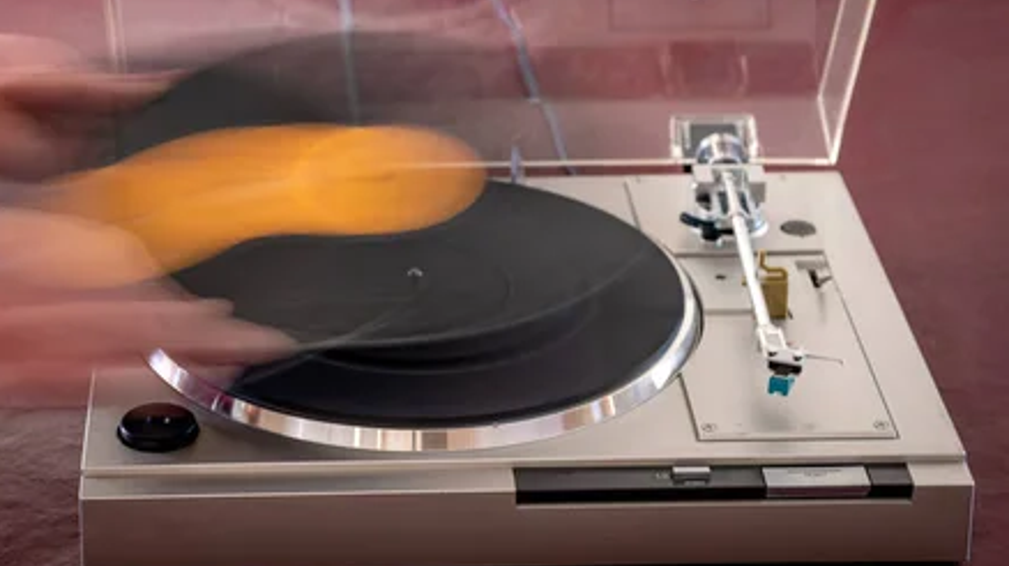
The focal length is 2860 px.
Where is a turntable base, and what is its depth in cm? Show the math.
Pixel: (604, 470)
Endpoints: (86, 525), (936, 387)
Size in the image = √((936 − 86)² + (525 − 387)²) = 861 px
True size ≈ 42.0 cm
Distance from the camera = focal length × true size / size in the image = 2860 × 42.0 / 861 = 139.5 cm
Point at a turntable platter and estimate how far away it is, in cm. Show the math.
Pixel: (431, 300)
Endpoints: (127, 148), (680, 364)
Size in the image = √((680 − 127)² + (364 − 148)²) = 594 px
True size ≈ 31.0 cm
Distance from the camera = focal length × true size / size in the image = 2860 × 31.0 / 594 = 149.3 cm
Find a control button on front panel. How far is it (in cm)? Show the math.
Pixel: (818, 482)
Endpoints: (765, 482), (869, 482)
Size in the image = 869 − 765 = 104 px
True size ≈ 5.0 cm
Distance from the camera = focal length × true size / size in the image = 2860 × 5.0 / 104 = 137.5 cm
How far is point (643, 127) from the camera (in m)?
1.726
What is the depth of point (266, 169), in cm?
163.4
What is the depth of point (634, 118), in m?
1.736
